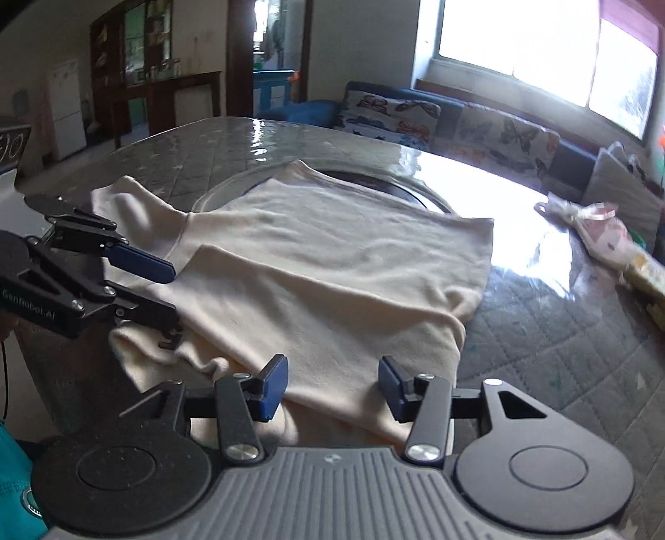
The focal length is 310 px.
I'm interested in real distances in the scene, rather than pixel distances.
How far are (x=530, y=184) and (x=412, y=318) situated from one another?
1.739 metres

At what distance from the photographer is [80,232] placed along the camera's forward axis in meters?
0.164

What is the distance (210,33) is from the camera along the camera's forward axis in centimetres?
194.6

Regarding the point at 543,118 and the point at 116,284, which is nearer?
the point at 116,284

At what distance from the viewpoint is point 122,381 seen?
0.522 ft

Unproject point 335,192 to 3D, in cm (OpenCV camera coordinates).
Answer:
(0.4, -11.8, 37.8)

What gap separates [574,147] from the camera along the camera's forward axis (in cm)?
130.1

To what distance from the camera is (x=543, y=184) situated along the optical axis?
4.727 ft

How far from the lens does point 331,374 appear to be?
6.76 inches

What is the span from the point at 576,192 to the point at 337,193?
181.5 cm

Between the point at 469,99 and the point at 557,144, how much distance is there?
73.6 cm

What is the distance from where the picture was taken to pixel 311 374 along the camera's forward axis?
0.171m

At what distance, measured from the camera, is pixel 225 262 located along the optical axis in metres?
0.227

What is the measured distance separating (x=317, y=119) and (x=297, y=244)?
163.0 cm

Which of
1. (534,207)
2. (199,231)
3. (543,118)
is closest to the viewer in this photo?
(199,231)

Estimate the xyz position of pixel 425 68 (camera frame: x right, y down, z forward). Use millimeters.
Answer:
(732, -1704, 1898)

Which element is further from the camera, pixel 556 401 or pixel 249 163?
pixel 249 163

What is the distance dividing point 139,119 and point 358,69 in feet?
10.812

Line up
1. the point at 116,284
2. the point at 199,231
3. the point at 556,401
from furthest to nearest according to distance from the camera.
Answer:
1. the point at 199,231
2. the point at 556,401
3. the point at 116,284

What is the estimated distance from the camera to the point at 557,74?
157.0 centimetres

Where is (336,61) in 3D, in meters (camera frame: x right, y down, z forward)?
(0.032, -1.590, 1.766)

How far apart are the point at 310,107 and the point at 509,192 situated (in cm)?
148.6

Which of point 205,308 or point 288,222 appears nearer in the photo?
point 205,308
